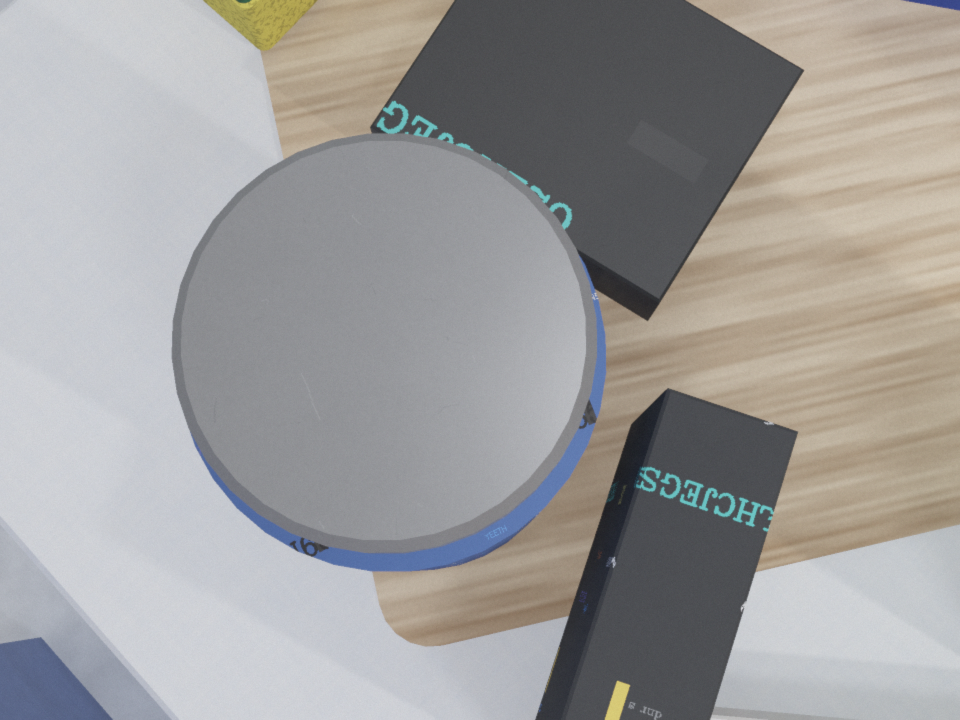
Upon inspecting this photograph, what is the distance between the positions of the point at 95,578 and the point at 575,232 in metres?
0.156

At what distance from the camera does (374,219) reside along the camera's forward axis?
0.225 metres

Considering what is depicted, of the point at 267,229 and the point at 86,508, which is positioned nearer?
the point at 267,229

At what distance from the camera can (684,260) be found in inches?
13.38

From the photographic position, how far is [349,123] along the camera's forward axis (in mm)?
373

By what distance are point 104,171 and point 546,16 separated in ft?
0.423

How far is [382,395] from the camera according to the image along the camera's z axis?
22.0 cm

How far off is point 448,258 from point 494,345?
0.054 feet

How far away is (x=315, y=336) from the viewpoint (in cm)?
22.2

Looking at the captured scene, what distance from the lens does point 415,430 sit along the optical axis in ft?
0.720

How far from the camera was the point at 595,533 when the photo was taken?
355mm

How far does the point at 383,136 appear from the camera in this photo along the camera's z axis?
0.749 feet

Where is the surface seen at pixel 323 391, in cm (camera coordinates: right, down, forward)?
(-2.6, 0.5, 22.0)

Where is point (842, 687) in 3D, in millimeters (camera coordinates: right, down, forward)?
(94, 85, 350)

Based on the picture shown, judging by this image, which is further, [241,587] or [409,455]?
[241,587]

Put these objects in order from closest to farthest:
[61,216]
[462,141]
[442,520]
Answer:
[442,520] → [462,141] → [61,216]

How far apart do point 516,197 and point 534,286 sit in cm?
1.5
